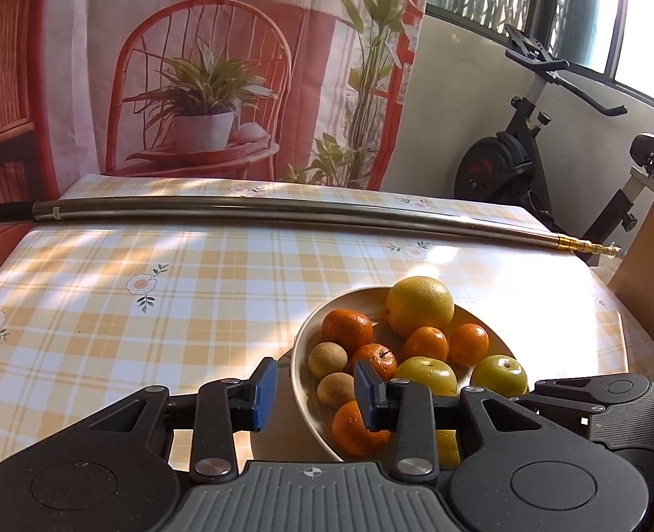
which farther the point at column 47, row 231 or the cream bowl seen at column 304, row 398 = point at column 47, row 231
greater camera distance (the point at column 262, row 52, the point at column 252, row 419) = point at column 262, row 52
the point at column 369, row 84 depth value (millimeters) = 900
